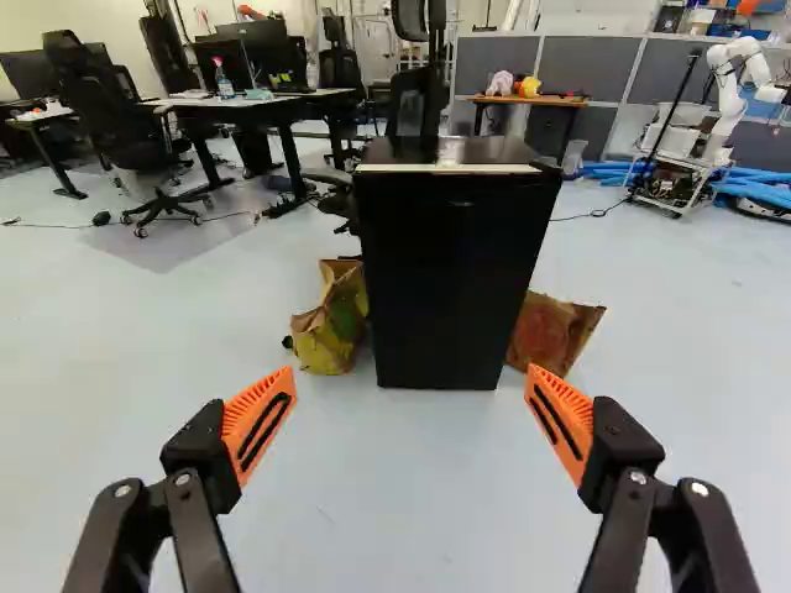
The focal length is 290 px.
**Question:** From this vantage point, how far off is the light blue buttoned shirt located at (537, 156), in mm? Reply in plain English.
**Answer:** The camera can't see the light blue buttoned shirt from here.

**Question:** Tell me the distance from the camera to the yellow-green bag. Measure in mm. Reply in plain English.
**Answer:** The depth at the yellow-green bag is 1136 mm.

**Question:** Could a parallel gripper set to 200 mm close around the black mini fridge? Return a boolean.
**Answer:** false

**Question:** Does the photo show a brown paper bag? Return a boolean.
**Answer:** true

